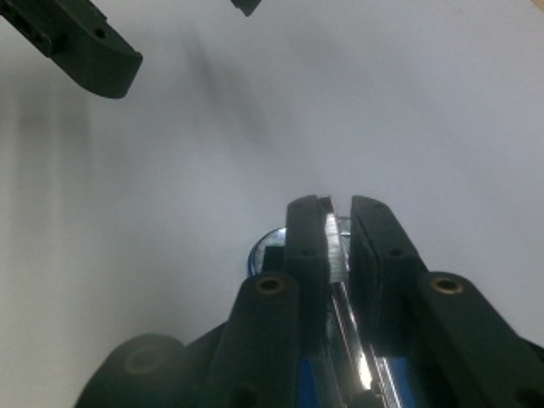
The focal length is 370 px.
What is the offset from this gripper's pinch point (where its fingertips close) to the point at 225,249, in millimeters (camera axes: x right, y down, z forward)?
(-39, 14, 62)

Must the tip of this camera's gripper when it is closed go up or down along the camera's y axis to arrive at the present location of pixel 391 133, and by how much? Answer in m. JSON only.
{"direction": "up", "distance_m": 0.046}

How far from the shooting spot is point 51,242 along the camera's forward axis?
7.22 inches

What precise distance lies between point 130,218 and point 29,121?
0.103 m

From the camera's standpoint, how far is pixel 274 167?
197 mm

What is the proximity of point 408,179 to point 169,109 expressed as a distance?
0.479 ft

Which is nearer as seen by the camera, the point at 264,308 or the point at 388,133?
the point at 264,308

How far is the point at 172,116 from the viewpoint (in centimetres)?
22.5

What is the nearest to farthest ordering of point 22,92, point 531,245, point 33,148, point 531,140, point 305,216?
point 305,216
point 531,245
point 531,140
point 33,148
point 22,92

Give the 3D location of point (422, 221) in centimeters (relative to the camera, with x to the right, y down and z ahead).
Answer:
(7.2, 0.9, 17.2)

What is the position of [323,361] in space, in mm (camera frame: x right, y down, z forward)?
(13, 39, 92)

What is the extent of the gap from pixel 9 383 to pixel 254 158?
140 mm

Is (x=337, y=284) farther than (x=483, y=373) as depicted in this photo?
Yes

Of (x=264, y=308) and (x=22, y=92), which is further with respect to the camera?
(x=22, y=92)

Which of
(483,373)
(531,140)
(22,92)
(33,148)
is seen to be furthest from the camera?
(22,92)

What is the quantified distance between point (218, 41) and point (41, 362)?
0.710 feet

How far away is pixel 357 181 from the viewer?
0.188m

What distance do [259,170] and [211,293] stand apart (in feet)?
0.226

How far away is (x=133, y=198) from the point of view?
19.4 cm

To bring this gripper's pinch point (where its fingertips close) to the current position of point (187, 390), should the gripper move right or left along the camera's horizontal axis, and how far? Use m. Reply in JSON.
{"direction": "left", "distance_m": 0.030}

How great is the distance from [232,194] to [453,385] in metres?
0.150

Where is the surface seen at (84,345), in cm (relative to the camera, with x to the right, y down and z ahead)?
(-7.5, 5.7, 15.5)

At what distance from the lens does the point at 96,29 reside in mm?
105

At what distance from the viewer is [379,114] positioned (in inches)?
8.38

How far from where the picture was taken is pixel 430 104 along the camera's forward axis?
214mm

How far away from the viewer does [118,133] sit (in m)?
0.221

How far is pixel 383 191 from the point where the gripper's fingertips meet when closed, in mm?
83
